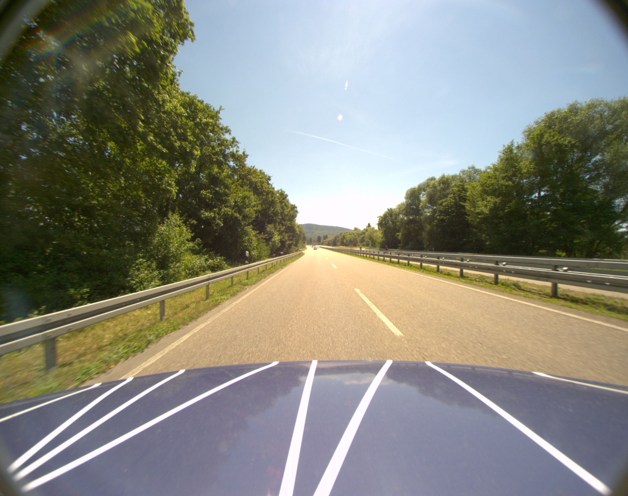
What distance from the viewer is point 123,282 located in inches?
263

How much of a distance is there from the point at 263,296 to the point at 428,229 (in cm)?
4635

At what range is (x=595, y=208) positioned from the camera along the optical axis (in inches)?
840

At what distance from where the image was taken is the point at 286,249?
32.6 metres

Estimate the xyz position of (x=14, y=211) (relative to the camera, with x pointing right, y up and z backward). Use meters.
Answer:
(-6.10, 0.79, -4.47)

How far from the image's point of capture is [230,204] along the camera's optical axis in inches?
577

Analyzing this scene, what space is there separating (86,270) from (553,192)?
3343 cm

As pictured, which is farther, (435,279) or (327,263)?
(327,263)

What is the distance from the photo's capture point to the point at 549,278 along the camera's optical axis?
19.9 feet

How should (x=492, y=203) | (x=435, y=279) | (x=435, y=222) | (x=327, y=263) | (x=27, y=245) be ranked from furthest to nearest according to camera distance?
(x=435, y=222) → (x=492, y=203) → (x=327, y=263) → (x=435, y=279) → (x=27, y=245)

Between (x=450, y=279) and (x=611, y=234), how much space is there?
1031 inches

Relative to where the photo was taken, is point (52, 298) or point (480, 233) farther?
point (480, 233)

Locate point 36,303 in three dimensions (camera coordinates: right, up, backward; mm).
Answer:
(-5617, -1073, -4443)

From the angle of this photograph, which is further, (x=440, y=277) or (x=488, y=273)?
(x=440, y=277)

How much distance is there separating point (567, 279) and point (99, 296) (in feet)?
42.2

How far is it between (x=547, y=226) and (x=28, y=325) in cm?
3318

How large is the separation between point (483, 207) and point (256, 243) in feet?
91.6

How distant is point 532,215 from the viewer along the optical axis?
79.7ft

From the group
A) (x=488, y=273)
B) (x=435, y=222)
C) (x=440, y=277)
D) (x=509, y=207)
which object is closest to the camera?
(x=488, y=273)

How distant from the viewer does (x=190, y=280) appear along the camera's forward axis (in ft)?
34.3

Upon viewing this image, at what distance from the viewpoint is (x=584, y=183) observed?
2040 cm

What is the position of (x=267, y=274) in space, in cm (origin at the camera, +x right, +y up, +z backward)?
(-286, -142, -1328)

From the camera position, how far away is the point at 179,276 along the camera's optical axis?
8.17 metres
